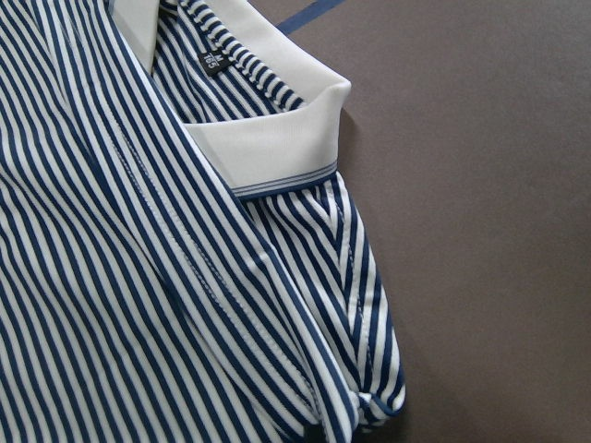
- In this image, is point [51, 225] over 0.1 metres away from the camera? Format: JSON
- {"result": true}
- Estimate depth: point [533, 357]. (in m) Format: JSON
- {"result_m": 0.156}
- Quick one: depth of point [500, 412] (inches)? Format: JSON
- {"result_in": 6.0}
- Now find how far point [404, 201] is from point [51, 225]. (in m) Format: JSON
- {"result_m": 0.170}
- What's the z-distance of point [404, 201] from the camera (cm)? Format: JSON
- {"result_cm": 18.7}
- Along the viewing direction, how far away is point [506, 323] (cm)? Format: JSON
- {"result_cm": 16.2}
